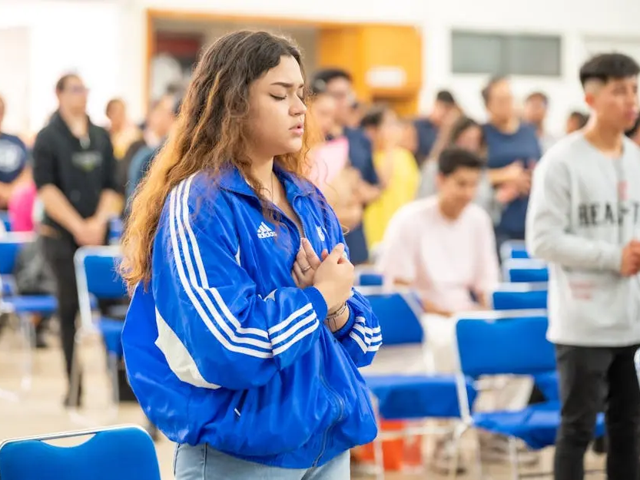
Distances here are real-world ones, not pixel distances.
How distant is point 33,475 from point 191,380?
0.80 metres

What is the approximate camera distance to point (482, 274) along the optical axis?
961 cm

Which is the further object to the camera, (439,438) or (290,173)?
(439,438)

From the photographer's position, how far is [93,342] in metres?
16.4

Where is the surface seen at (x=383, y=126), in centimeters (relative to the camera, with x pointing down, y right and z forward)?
(-89, 49, 1630)

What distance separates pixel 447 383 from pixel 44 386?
4.81m

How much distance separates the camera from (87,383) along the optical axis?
12781 mm

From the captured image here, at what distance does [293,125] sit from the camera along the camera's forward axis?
3.84 m

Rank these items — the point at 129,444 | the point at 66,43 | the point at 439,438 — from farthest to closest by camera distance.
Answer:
1. the point at 66,43
2. the point at 439,438
3. the point at 129,444

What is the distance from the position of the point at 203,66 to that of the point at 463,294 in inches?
223

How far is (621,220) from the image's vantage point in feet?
21.9

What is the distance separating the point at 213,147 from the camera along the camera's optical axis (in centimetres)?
387

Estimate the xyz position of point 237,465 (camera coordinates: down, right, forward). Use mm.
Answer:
(407, -150, 3752)

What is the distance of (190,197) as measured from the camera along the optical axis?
3.71m

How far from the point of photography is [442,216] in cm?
954

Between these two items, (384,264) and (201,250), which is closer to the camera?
(201,250)

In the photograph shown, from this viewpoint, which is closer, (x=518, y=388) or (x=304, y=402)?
(x=304, y=402)

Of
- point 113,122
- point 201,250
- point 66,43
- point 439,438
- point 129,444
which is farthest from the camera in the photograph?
point 66,43

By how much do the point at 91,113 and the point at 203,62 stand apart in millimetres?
22069

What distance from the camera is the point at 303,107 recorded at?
386cm

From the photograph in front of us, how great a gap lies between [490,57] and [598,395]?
23.8 m

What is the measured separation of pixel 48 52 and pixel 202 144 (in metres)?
22.5

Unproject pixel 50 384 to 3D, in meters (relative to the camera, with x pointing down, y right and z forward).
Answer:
(0.88, -1.64, 12.65)
